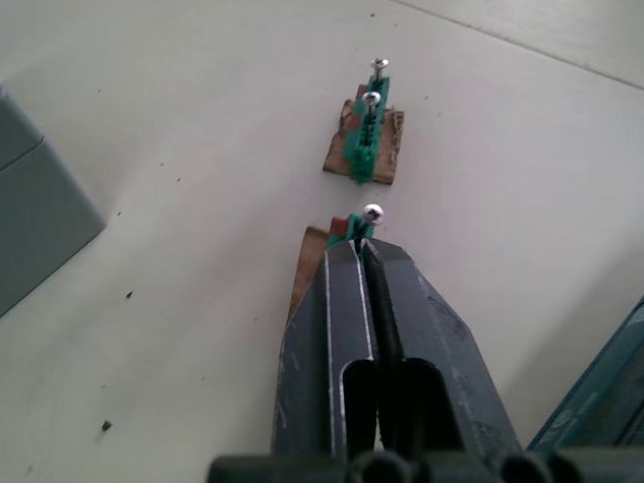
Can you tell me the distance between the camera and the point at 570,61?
0.18m

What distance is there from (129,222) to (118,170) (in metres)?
0.03

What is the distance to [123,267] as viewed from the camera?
13.1 cm

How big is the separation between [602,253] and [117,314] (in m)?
0.16

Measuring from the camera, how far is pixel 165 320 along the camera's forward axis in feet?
0.40

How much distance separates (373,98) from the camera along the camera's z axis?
0.14 metres

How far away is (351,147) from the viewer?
146 mm

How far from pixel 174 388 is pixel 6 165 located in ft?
0.24

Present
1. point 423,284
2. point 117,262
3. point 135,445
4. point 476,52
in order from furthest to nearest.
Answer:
point 476,52
point 117,262
point 135,445
point 423,284

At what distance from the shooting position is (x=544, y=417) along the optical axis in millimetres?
104

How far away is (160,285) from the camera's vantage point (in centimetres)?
12.8

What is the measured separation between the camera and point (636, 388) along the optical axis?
8.9 centimetres

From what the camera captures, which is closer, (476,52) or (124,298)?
(124,298)

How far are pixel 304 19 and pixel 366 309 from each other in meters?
0.18

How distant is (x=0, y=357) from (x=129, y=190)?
0.07 meters

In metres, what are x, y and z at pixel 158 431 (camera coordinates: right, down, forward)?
(-0.043, 0.050, 0.104)

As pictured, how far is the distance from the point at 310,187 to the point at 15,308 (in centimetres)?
10.4

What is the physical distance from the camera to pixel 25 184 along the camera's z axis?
4.27 inches

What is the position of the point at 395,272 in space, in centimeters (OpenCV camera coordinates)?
(1.4, 0.6, 7.7)

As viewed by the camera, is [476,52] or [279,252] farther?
[476,52]

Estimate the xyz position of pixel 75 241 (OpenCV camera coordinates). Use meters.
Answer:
(-0.083, 0.000, 0.132)

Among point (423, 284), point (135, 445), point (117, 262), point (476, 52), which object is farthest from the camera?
point (476, 52)

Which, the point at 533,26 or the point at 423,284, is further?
the point at 533,26
